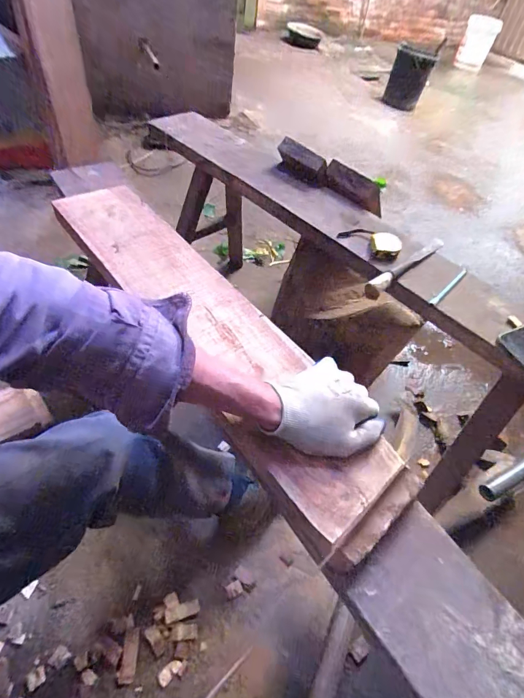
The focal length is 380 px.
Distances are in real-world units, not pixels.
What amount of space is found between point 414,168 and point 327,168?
1.645m

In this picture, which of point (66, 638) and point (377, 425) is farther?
point (66, 638)

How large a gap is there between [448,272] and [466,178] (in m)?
1.817

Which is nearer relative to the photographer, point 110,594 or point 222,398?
point 222,398

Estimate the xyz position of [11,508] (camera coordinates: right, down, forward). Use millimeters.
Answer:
(-263, 168, 397)

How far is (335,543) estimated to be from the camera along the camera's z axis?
0.356 metres

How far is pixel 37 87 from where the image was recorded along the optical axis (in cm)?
130.9

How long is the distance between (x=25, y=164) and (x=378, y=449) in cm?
152.8

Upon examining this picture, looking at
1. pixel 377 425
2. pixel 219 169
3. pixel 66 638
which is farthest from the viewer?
pixel 219 169

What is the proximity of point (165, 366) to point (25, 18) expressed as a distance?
1584 millimetres

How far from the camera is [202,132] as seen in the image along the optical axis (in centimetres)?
96.0

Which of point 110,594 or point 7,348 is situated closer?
point 7,348

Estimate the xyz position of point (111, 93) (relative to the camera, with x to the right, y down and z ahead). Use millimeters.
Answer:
(-653, -1112, 1647)

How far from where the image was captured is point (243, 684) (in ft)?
2.133

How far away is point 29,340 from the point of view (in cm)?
28.3

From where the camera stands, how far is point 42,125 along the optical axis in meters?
1.331

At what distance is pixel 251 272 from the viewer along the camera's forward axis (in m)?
1.395

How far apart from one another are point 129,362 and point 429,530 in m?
0.356

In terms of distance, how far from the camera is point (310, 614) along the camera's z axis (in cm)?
73.1

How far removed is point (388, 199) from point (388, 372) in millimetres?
1146

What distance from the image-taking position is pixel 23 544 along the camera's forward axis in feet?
1.318

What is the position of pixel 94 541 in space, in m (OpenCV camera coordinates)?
(-0.338, 0.390, 0.765)

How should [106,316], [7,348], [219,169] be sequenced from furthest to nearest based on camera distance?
1. [219,169]
2. [106,316]
3. [7,348]
